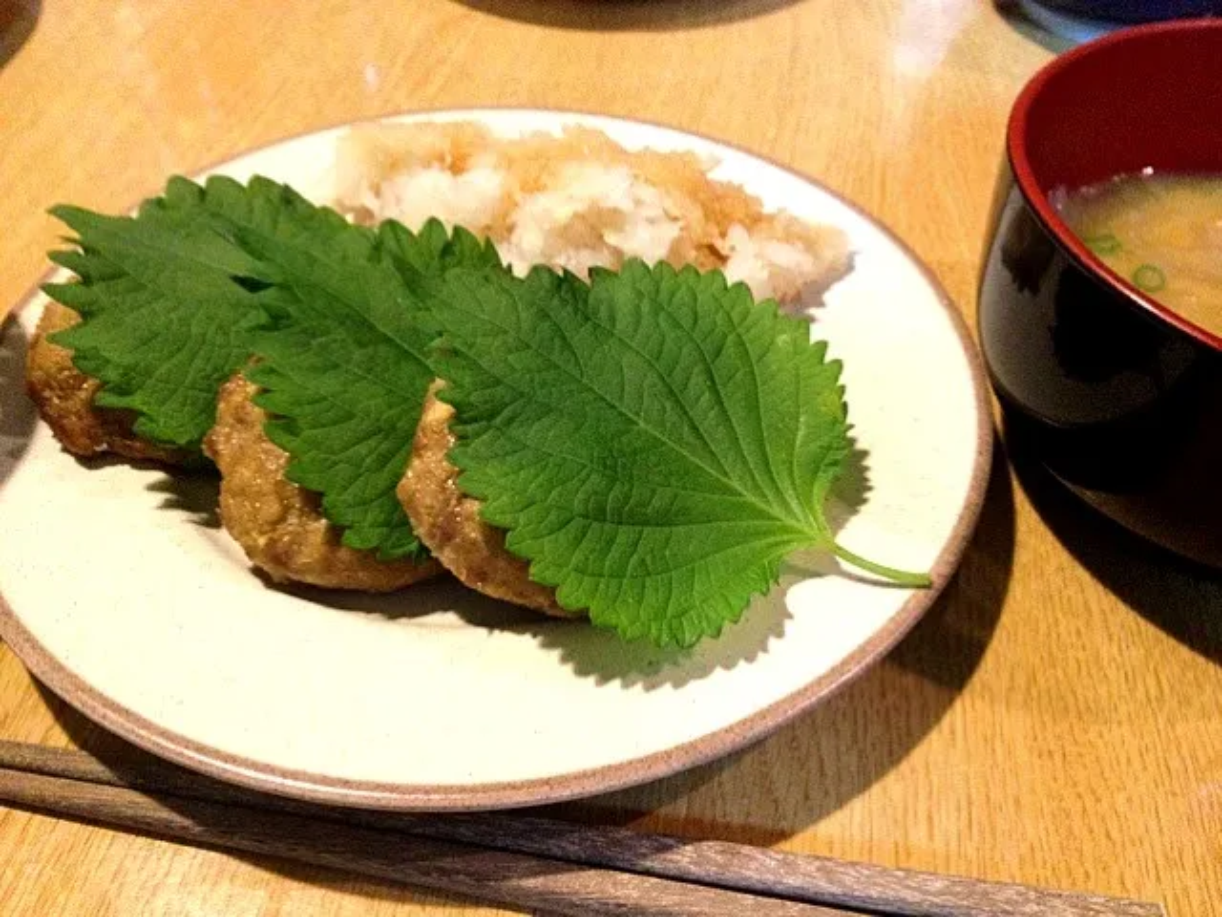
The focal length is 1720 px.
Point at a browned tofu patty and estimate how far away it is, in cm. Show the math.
Pixel: (287, 509)
Opposite edges: (212, 428), (367, 591)
Size in pixels = sqrt((367 - 212)^2 + (591 - 428)^2) = 225 px
Physical size: about 4.7 cm
Distance from the camera = focal length * physical size / size in pixels = 1720 * 4.7 / 225 = 35.9 cm
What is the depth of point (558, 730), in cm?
32.7
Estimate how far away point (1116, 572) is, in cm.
38.7
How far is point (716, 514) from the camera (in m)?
0.349
